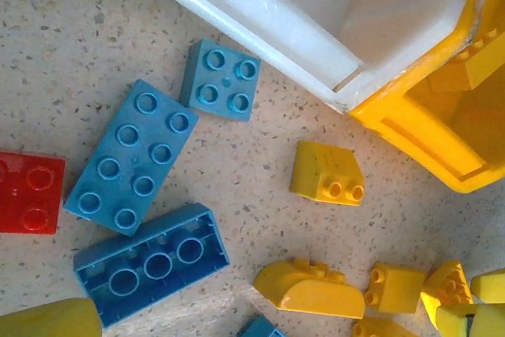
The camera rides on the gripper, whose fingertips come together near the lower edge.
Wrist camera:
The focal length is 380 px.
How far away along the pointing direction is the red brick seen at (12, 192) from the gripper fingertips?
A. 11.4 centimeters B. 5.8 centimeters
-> B.
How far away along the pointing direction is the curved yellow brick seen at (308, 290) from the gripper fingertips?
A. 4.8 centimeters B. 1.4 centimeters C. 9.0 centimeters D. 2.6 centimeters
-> C.
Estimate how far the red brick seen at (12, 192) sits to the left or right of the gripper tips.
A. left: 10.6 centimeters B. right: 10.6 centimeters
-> A.
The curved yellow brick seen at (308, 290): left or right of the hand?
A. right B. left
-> A.
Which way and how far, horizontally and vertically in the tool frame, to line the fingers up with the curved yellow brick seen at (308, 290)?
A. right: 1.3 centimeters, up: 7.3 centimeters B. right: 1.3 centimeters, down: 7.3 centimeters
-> B.
